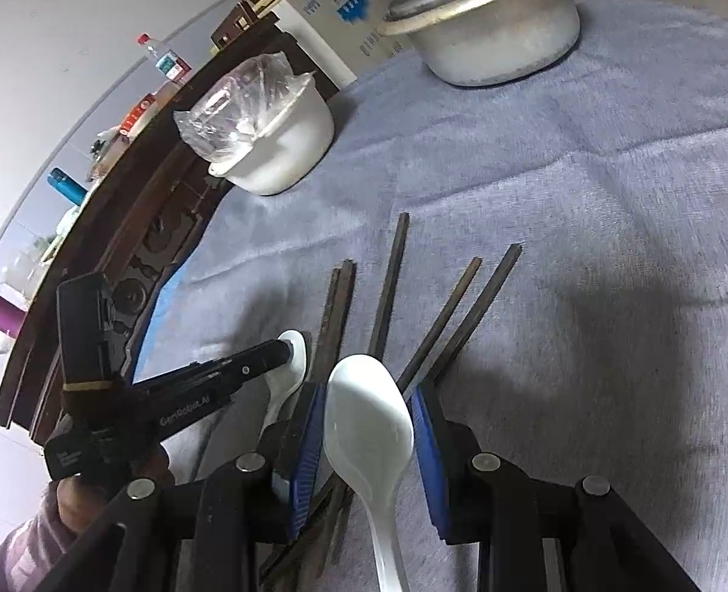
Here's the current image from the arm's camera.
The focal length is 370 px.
Question: Depth-wise, how much farther is the dark wooden cabinet located at [117, 258] than the spot at [490, 479]? [inches] Digits only.
Answer: 15.8

Question: Tell me how far it is between the dark wooden cabinet located at [117, 258] and the spot at [131, 164]. [inches] Digits only.
Answer: 6.0

Question: From this vantage point, how far off is the spot at [442, 544]? [inches] Digits only.
Answer: 5.4

Question: Which of the spot at [86, 131] and the spot at [349, 272] is at the greater distance from the camera?
Answer: spot at [86, 131]

Question: How far back from the lens is the spot at [131, 164]? [inches] Digits only.
Answer: 18.8

Question: Is it the spot at [636, 446] or the spot at [440, 365] that's farther from the camera?
Answer: spot at [440, 365]

